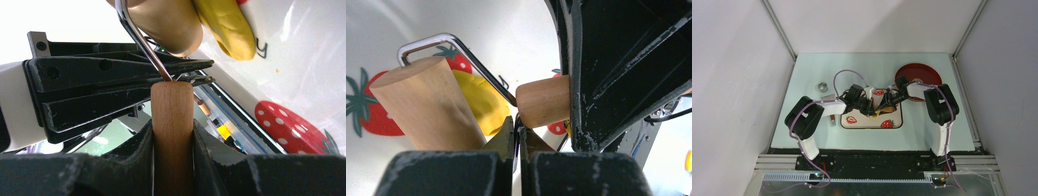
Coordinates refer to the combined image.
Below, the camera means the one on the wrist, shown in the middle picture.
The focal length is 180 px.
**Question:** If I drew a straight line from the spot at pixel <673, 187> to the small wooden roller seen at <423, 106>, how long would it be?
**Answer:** 27 inches

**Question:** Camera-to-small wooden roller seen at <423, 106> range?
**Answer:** 4 inches

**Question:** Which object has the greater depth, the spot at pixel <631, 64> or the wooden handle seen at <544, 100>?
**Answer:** the wooden handle seen at <544, 100>

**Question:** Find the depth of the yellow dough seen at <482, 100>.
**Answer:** 6 inches

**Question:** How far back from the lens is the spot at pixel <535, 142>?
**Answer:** 4 inches

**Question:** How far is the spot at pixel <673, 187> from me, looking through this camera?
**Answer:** 20 inches

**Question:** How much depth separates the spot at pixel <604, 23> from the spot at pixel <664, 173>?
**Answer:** 15 inches

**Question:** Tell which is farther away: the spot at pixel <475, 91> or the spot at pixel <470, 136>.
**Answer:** the spot at pixel <475, 91>

